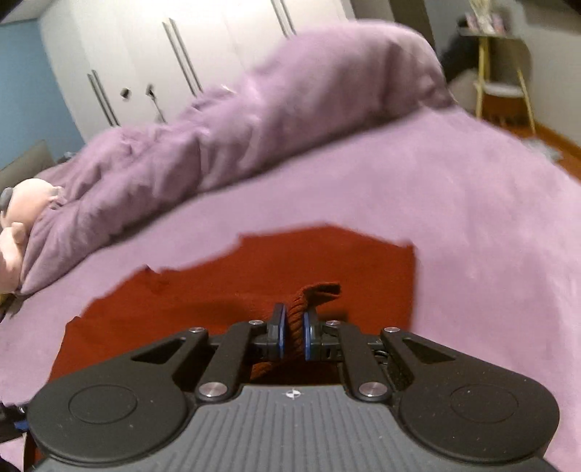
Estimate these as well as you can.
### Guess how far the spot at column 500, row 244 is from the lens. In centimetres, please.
20.1cm

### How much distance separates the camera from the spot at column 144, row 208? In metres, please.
0.521m

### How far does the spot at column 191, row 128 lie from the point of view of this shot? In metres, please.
0.495m

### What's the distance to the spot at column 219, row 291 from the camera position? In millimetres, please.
281mm

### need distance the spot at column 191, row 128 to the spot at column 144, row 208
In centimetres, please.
19.8cm

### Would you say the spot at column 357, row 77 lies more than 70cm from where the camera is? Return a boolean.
false

